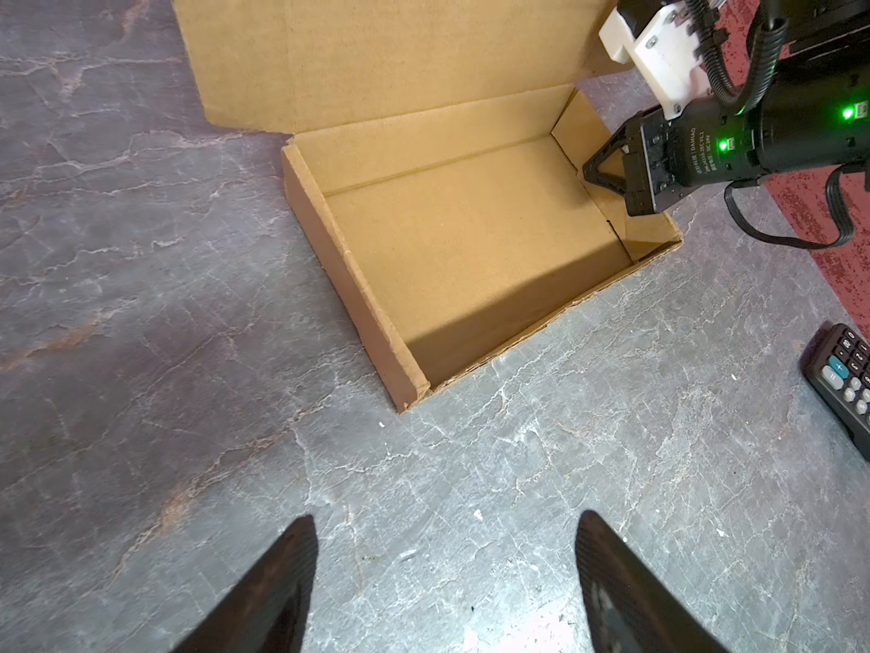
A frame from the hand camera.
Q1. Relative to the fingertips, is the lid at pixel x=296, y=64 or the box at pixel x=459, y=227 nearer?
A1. the lid

